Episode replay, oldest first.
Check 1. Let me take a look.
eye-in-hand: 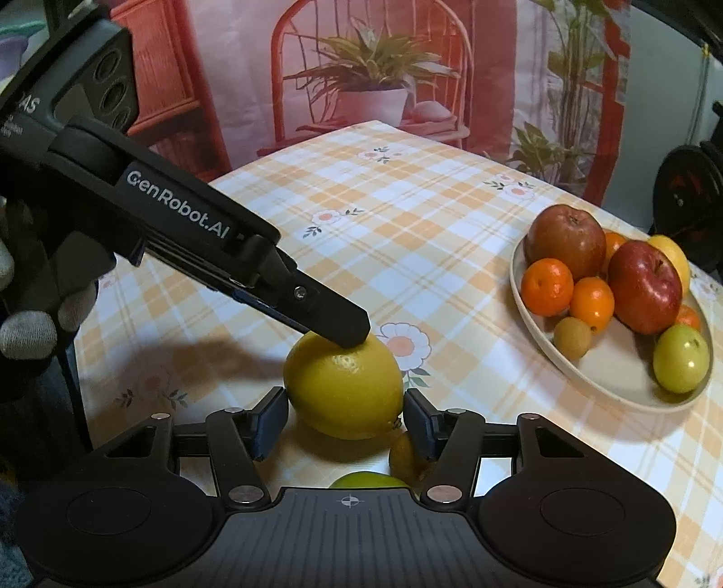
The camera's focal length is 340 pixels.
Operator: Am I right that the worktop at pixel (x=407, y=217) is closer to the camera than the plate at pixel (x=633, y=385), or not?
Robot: no
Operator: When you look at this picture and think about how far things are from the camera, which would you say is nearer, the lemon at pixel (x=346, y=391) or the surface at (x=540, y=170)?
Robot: the lemon at pixel (x=346, y=391)
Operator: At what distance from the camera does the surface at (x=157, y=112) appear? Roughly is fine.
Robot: 51cm
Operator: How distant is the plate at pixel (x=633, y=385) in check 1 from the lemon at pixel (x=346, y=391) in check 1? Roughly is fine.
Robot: 20cm
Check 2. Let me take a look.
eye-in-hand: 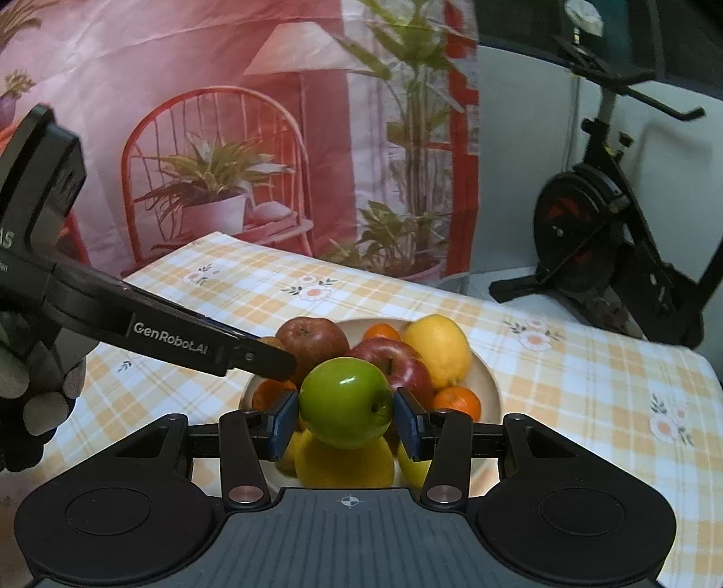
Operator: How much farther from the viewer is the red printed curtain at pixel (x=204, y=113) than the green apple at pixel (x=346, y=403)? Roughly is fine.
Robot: 42cm
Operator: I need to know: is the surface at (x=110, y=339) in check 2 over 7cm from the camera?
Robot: yes
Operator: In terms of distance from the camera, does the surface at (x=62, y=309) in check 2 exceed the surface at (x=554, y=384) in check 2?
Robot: no
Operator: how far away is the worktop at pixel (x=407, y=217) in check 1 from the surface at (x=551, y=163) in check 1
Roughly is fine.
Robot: 67cm
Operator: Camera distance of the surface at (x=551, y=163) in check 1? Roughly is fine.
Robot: 69cm
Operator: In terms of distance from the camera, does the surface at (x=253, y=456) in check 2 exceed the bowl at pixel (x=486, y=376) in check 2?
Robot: no
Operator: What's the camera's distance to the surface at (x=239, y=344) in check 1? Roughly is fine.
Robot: 23cm
